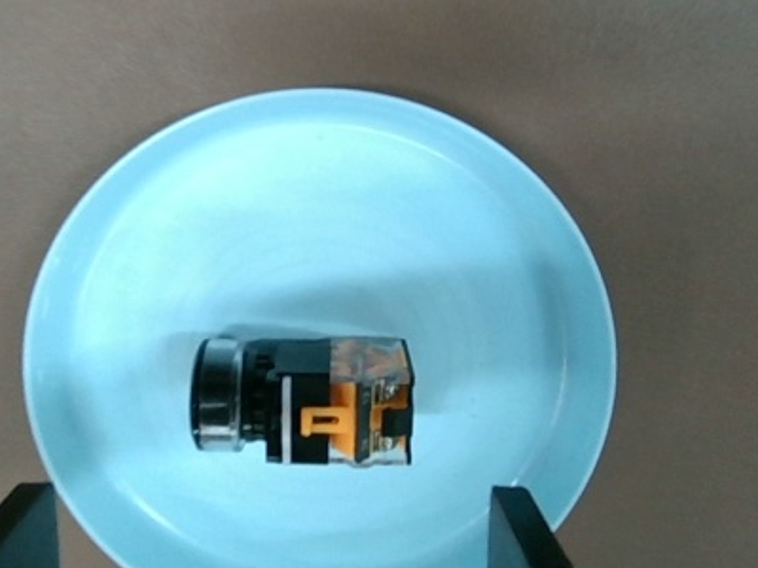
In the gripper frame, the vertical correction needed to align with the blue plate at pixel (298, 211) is 0.068 m up.
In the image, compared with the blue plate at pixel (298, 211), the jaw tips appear lower.
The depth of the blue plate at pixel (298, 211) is 0.229 m.
